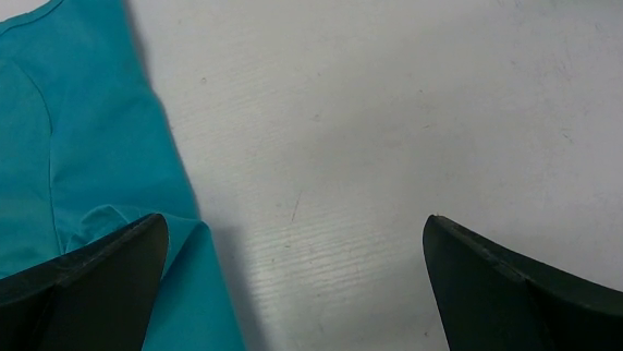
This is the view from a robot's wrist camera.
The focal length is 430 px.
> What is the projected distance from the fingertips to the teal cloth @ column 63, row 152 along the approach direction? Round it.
about 11 centimetres
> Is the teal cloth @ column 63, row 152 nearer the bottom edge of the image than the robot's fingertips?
no
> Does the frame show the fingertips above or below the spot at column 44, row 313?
above
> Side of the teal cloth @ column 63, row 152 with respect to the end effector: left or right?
left
